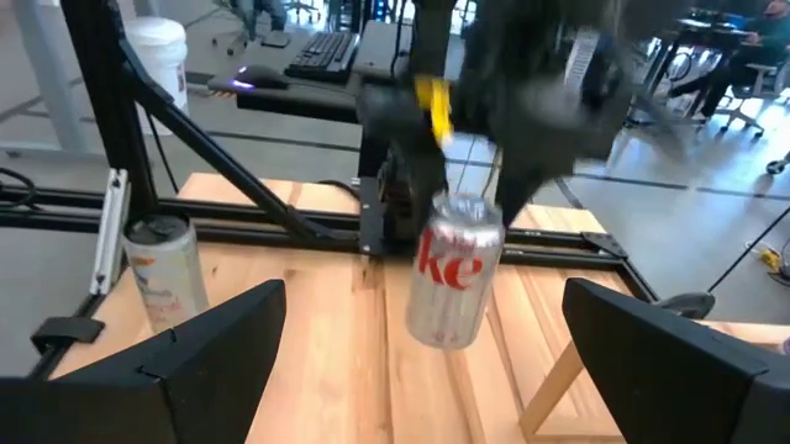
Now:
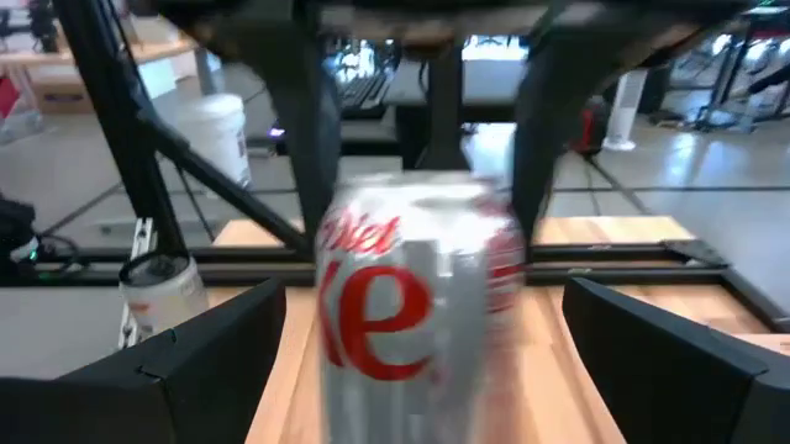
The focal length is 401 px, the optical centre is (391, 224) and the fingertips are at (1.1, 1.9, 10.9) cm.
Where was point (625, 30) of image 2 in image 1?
[582, 131]
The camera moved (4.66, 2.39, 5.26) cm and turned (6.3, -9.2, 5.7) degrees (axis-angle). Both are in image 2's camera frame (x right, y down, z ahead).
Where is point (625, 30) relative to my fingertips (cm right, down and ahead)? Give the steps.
Match in image 1: (582, 131)
Lens distortion: small
Without the rotation = (582, 131) rotated by (-6.3, 9.2, -5.7) degrees = (653, 147)
Disparity in y = 147 - 30 = 117 px
Pixels from centre = 147 - 224 = -77 px
Depth = (focal length * move down - pixels from centre * move ahead) / disparity = (401 * 2.39 - (-77) * 5.26) / 117 = (958.39 - (-405.02)) / 117 = 1363.41 / 117 = 11.7 cm
Right of the camera = (x - centre x) * depth / focal length = (625 - 391) * 11.7 / 401 = 6.8 cm
Down from the camera = (y - centre y) * depth / focal length = (30 - 224) * 11.7 / 401 = -5.7 cm
Offset = (right, down, depth) - fingertips = (6.8, -5.7, 11.7) - (1.1, 1.9, 10.9) = (5.7, -7.6, 0.8) cm
Is that point where the fingertips would close? no
